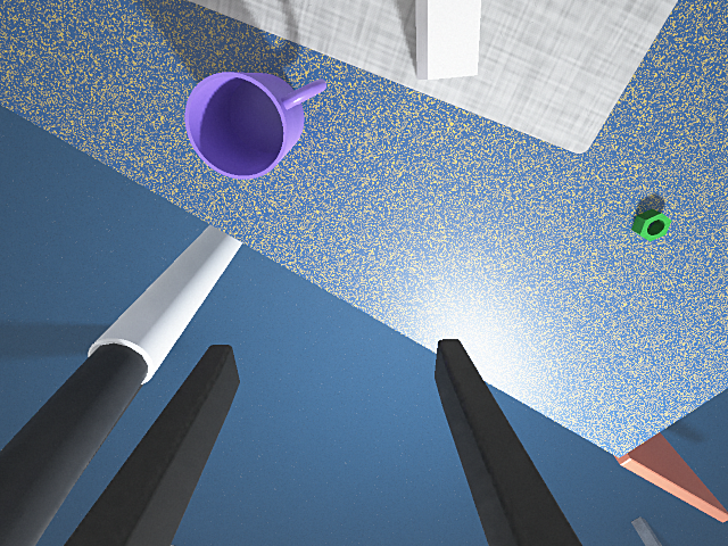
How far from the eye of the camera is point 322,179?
16.96 inches

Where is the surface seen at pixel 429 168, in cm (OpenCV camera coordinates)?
(7.6, -12.1, 42.8)

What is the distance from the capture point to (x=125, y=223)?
1.409m

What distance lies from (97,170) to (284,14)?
4.272 ft

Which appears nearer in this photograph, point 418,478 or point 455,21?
point 455,21

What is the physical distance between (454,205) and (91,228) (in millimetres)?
1508

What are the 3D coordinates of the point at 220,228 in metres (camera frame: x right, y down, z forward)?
(-0.178, -0.056, 0.457)

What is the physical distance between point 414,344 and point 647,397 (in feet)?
3.710

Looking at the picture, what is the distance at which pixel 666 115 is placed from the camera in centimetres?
40.5

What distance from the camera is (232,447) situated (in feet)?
6.645

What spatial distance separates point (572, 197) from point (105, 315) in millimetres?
1820

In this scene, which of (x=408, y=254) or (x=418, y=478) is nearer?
(x=408, y=254)

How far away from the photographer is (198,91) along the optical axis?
288 mm

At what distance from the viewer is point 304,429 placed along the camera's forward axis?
1967mm

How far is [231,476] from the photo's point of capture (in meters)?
2.142

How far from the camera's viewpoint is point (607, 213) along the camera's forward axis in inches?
18.00

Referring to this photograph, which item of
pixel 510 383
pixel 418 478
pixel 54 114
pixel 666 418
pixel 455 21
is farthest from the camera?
pixel 418 478
